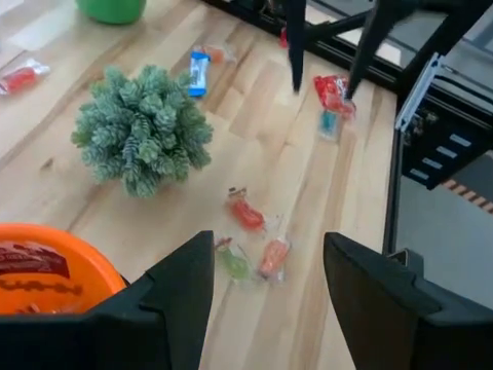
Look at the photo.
Operator: depth from camera for the spiky green plant
Robot: 12.3 inches.
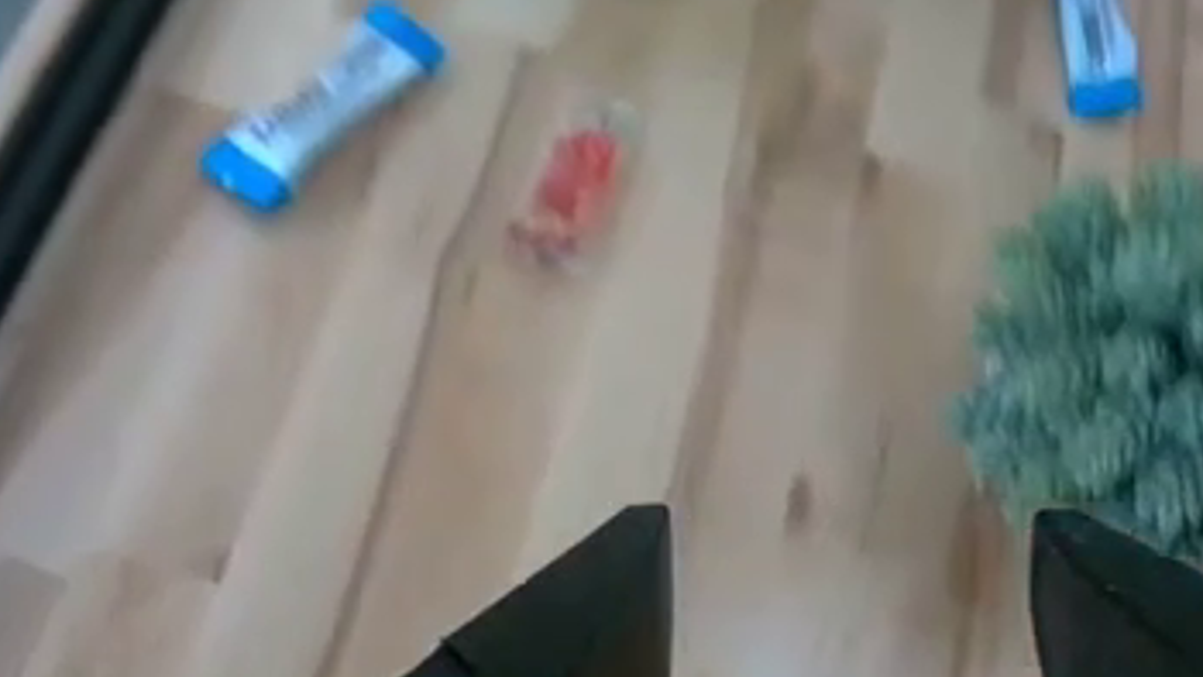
Operator: depth from camera for the red packet at 565,214
Robot: 16.7 inches.
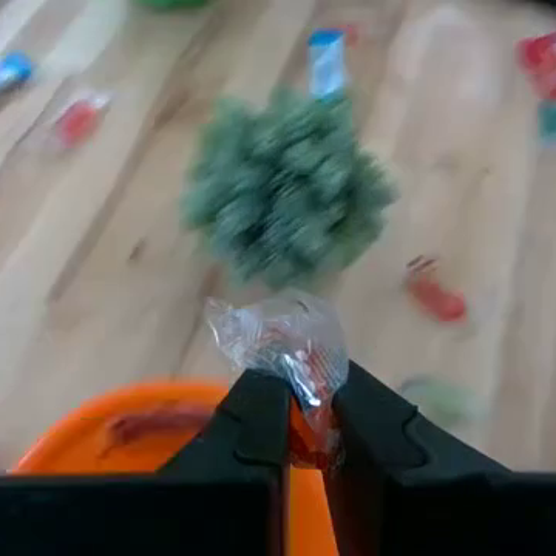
Operator: depth from camera for the spiky green plant at 289,193
Robot: 11.9 inches.
